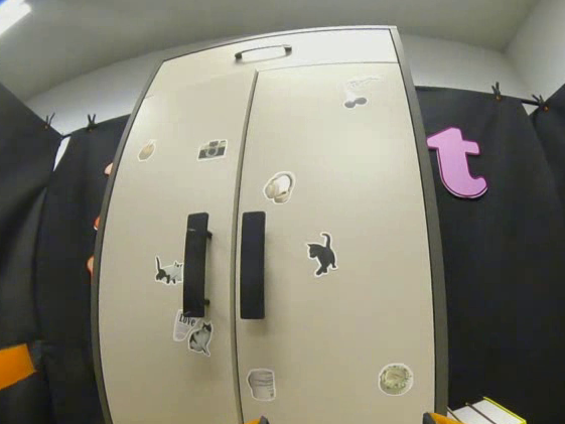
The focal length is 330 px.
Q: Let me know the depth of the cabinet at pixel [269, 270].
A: approximately 408 mm
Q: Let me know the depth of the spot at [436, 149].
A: approximately 932 mm
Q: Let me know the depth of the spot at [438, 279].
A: approximately 359 mm
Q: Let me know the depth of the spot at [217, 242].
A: approximately 441 mm
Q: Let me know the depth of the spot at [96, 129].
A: approximately 1081 mm
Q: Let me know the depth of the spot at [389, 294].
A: approximately 365 mm
